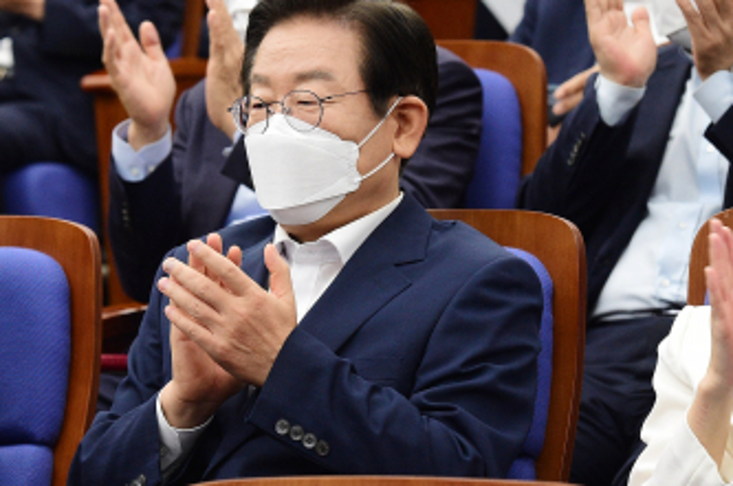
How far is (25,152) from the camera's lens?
25.5 ft

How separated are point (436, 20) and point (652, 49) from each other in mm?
3403

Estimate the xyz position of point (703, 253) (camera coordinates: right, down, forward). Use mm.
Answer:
(419, 14, 4167)

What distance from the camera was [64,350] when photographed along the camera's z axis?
4693 mm

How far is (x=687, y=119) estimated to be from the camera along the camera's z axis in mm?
5527

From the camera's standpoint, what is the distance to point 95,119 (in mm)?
7700

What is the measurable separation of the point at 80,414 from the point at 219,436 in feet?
2.48

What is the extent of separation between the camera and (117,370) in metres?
5.66

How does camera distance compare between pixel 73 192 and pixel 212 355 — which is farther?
pixel 73 192

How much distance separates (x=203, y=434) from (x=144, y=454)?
11 cm

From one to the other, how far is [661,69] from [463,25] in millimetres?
3283

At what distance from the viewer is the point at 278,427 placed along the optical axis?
3586mm

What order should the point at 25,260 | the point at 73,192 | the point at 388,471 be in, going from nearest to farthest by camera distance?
the point at 388,471 < the point at 25,260 < the point at 73,192

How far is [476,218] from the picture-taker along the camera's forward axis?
15.2 ft

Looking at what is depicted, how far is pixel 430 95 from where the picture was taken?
4.24m

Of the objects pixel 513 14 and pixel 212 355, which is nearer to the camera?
pixel 212 355

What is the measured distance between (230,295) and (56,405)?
3.79 feet

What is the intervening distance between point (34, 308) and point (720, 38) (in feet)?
3.73

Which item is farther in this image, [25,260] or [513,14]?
[513,14]

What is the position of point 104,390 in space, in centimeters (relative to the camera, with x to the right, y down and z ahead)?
(-45, 25, 569)

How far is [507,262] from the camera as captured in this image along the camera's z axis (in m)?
3.89

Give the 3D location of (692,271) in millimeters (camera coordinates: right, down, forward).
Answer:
(404, 35, 4160)

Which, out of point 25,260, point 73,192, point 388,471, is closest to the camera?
point 388,471
